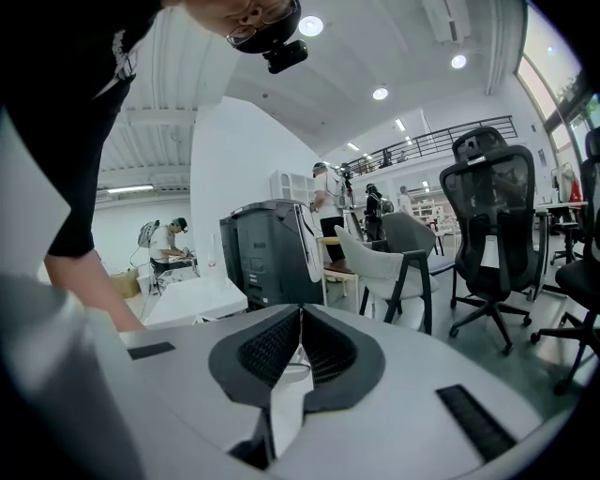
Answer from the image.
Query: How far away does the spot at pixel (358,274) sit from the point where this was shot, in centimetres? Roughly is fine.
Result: Depth: 67 cm.
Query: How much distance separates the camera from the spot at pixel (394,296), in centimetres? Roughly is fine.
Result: About 54 cm.
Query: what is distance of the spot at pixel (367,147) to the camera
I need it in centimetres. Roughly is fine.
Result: Roughly 573 cm from the viewpoint.
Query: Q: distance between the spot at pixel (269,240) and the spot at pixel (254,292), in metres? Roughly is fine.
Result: It's about 0.51 m.
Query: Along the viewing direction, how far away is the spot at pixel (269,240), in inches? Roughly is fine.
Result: 41 in, roughly.
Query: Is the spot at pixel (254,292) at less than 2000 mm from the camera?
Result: yep
